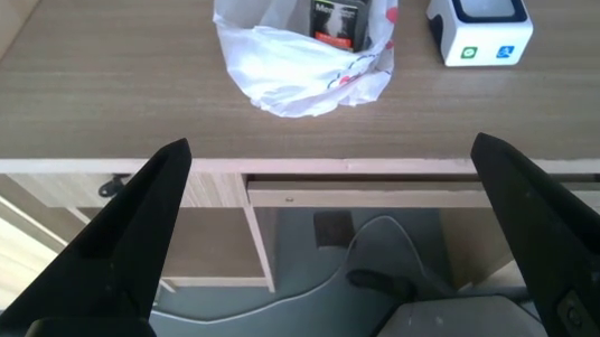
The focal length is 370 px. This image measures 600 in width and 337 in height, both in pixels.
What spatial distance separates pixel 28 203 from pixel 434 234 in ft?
3.24

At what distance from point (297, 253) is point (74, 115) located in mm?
760

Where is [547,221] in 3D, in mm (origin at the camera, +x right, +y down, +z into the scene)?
(60, 13, 89)

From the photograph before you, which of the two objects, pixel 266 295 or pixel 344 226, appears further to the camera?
pixel 344 226

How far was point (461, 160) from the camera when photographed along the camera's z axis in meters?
0.40

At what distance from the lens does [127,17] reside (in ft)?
1.74

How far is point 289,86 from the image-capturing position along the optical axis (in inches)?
15.58

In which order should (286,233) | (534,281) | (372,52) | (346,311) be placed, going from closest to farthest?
1. (534,281)
2. (372,52)
3. (346,311)
4. (286,233)

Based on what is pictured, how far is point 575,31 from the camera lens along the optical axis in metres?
0.52

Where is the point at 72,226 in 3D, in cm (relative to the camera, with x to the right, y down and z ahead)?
(-38.9, 10.0, 62.9)

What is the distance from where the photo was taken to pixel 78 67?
0.47m

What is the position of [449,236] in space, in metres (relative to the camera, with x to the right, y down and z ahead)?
(0.427, 0.196, 1.060)

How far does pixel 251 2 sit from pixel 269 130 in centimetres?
19.7

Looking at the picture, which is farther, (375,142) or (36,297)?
(375,142)

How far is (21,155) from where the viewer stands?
0.40 meters

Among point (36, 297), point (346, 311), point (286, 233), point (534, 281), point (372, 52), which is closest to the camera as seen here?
point (36, 297)

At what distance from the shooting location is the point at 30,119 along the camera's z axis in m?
0.42

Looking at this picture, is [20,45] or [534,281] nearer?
[534,281]

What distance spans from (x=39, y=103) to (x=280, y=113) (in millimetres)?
294

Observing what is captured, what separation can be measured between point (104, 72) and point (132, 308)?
0.46 meters

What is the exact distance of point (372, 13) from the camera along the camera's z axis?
1.379 feet

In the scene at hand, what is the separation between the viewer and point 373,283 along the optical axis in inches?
39.90

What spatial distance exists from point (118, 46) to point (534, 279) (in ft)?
1.77
